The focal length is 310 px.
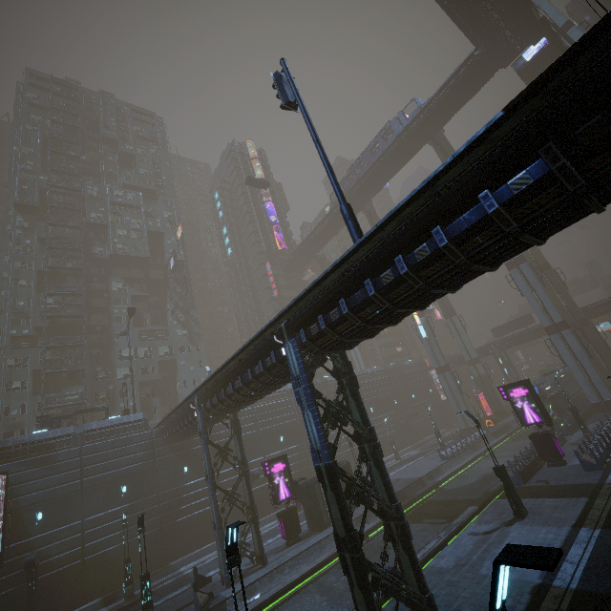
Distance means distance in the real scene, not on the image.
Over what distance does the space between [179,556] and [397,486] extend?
2170 cm

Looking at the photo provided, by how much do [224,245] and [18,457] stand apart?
195 ft

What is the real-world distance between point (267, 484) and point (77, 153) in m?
67.8

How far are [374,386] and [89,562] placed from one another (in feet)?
137

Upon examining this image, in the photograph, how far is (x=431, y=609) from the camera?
36.4ft

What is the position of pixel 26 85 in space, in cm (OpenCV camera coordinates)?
(-5427, -4277, 5938)

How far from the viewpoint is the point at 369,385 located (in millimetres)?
53031

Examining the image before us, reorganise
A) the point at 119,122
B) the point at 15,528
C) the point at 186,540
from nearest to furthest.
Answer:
the point at 15,528 < the point at 186,540 < the point at 119,122

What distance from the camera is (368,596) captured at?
10.1m

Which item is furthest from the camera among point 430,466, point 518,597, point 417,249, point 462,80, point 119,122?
point 119,122

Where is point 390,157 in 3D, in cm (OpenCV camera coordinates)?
(1324, -2301, 4734)

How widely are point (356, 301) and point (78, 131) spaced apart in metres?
74.3

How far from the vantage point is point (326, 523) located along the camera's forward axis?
958 inches

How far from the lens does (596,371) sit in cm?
3281

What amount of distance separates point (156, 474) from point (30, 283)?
115ft

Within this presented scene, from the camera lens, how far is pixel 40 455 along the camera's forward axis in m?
26.7

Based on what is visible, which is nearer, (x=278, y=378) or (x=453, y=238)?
(x=453, y=238)

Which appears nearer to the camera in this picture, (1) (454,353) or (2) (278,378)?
(2) (278,378)

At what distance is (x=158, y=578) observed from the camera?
25.1 m

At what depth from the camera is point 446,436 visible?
49.2 meters

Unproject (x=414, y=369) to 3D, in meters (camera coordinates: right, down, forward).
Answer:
(22.45, 13.24, 62.75)

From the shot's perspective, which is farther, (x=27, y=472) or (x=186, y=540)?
(x=186, y=540)

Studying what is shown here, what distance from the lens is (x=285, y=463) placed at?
25.6 m
